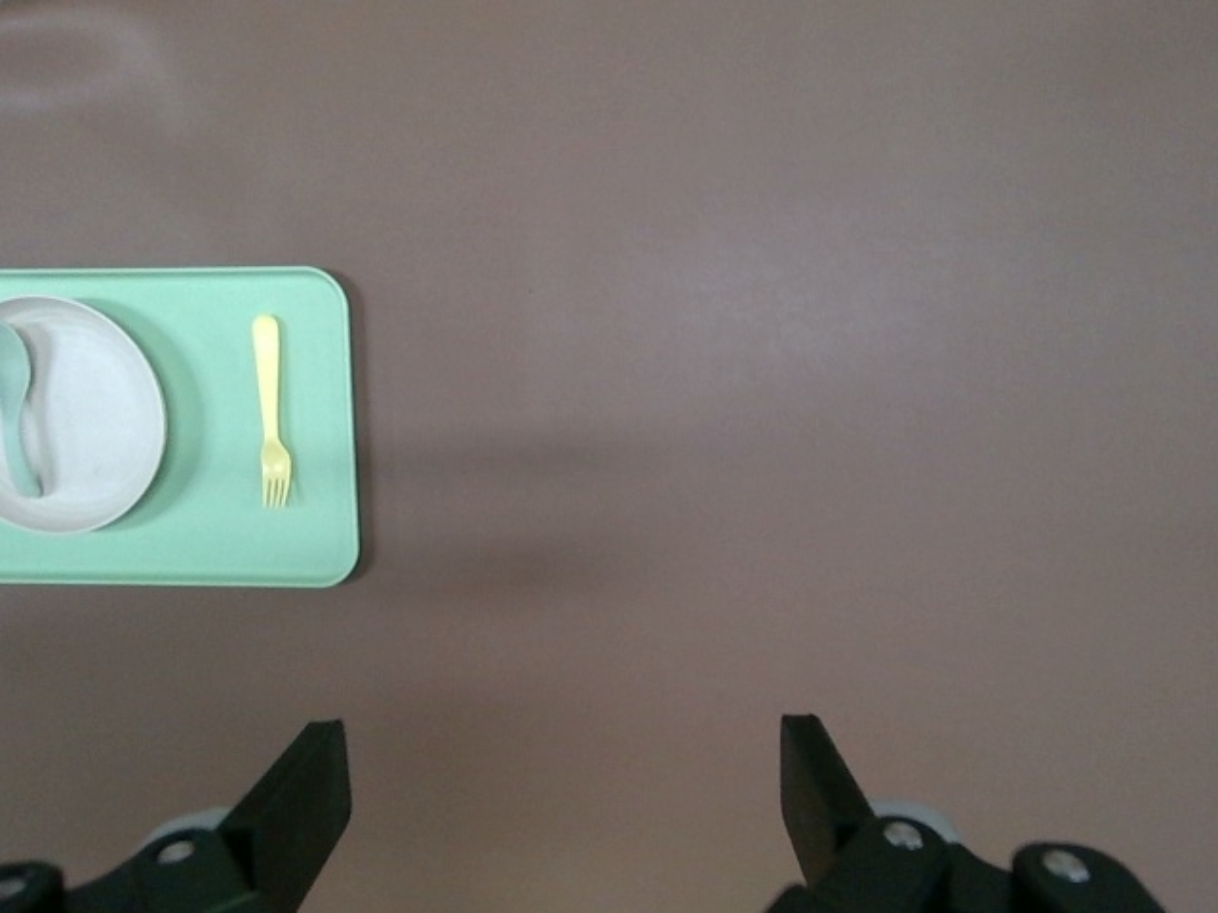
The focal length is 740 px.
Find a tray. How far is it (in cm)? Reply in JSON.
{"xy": [200, 531], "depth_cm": 62.5}
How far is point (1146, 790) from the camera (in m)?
0.61
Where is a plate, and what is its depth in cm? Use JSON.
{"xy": [96, 407], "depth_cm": 61.3}
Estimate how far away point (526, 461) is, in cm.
60.7
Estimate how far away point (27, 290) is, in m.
0.61
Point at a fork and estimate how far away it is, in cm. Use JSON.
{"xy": [276, 461], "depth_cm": 61.0}
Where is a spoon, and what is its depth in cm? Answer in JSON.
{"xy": [14, 356], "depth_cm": 59.6}
